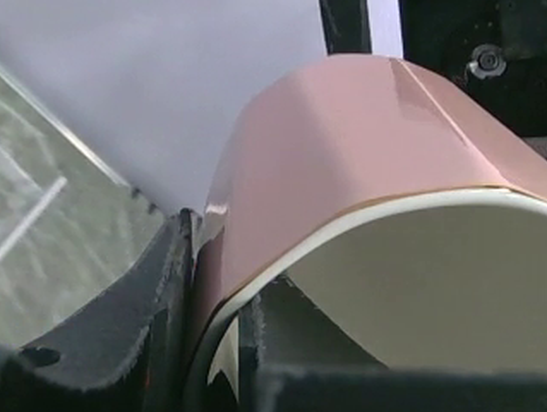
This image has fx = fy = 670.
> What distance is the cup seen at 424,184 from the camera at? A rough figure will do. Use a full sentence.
In this image, the depth of the cup seen at 424,184 is roughly 10 centimetres.
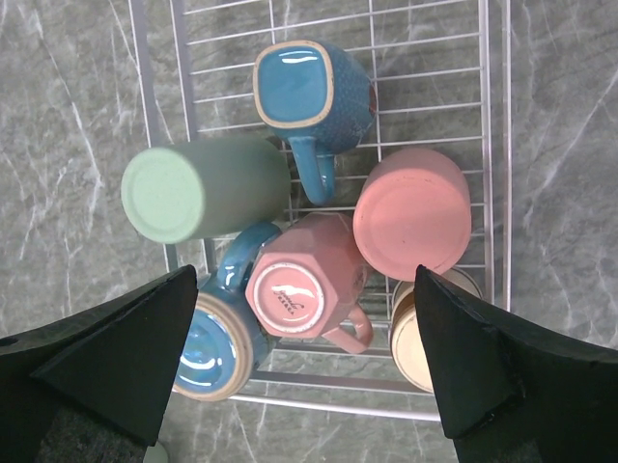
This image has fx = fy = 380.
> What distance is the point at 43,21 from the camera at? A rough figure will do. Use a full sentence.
In this image, the depth of the point at 43,21 is roughly 43 centimetres.
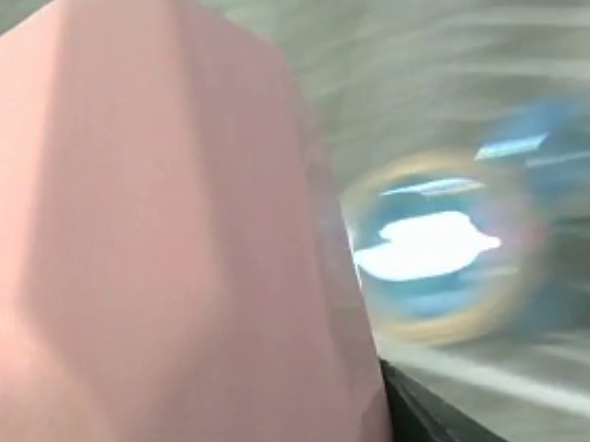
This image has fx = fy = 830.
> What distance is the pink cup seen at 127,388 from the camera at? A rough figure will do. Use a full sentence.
In this image, the depth of the pink cup seen at 127,388 is roughly 10 centimetres.
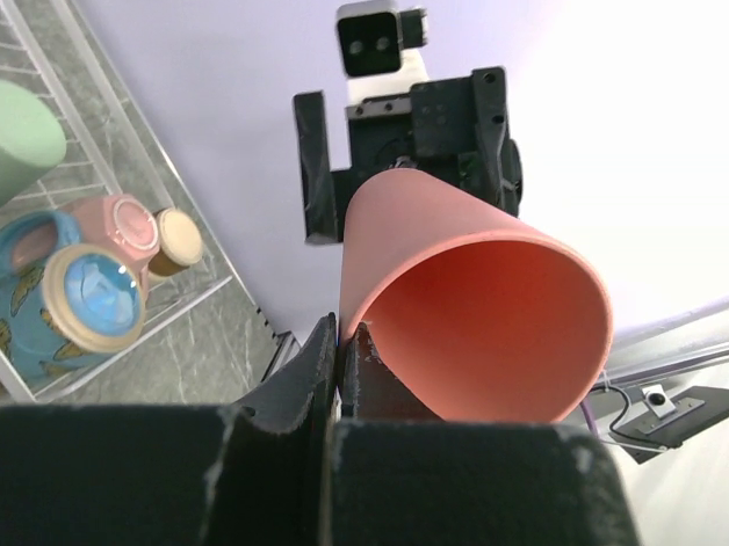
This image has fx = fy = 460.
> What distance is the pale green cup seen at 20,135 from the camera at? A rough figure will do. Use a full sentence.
In this image, the depth of the pale green cup seen at 20,135 is roughly 29 centimetres.
